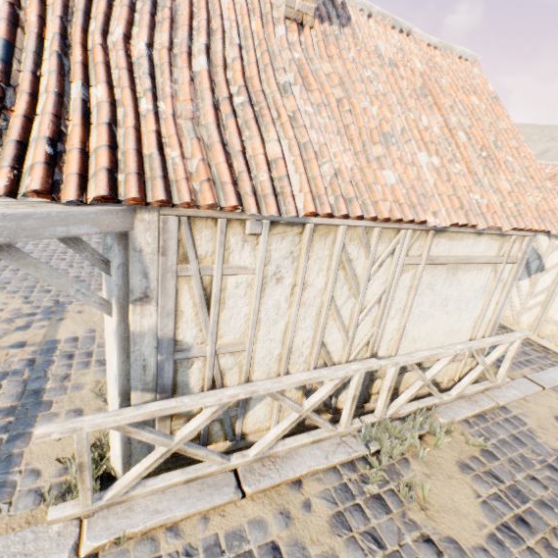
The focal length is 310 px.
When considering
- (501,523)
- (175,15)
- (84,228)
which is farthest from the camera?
(501,523)

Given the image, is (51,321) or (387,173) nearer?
(387,173)

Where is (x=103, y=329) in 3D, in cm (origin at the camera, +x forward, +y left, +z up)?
(582, 318, -91)

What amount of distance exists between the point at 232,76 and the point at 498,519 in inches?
224

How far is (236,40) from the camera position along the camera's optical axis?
3.46 m

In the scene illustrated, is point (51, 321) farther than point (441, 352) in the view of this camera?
Yes

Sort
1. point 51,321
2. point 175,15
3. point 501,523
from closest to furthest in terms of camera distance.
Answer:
point 175,15
point 501,523
point 51,321

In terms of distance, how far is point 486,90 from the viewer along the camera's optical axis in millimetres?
6108

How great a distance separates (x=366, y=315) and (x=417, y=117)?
2.99 m

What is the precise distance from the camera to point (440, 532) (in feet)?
11.0

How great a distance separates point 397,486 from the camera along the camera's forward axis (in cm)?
371

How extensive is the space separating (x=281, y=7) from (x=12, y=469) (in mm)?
6265

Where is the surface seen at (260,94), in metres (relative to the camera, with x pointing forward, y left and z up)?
(3.28, 0.20, 1.97)

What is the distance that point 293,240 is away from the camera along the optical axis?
3.13 meters

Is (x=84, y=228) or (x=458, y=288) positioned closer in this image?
(x=84, y=228)

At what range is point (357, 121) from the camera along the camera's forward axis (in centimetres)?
383

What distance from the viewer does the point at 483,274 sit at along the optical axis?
4.72m

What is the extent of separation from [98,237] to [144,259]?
9290 millimetres

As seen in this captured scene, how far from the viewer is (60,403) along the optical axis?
4.22 m

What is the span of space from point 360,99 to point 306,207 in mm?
2226

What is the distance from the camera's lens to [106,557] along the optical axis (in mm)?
2822

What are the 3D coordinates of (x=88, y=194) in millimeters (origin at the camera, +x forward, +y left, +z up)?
(2217, 1333, 598)

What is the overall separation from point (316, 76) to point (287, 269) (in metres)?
2.58
